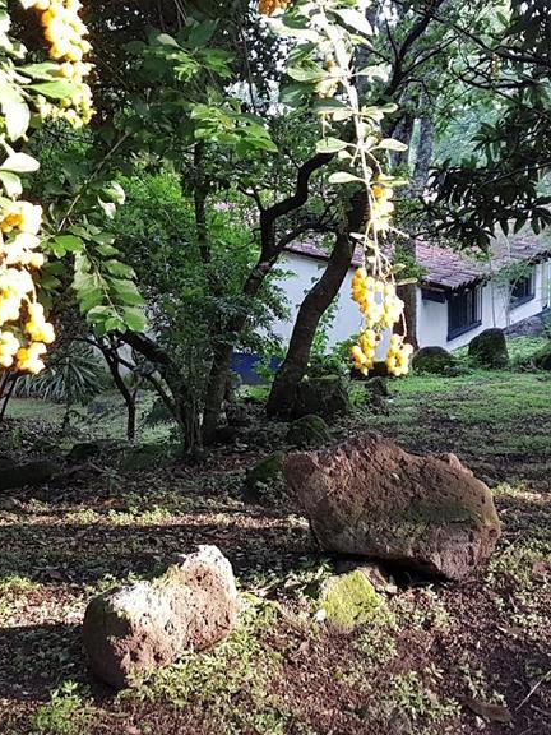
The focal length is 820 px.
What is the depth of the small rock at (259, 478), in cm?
443.4
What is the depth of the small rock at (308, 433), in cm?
586.7
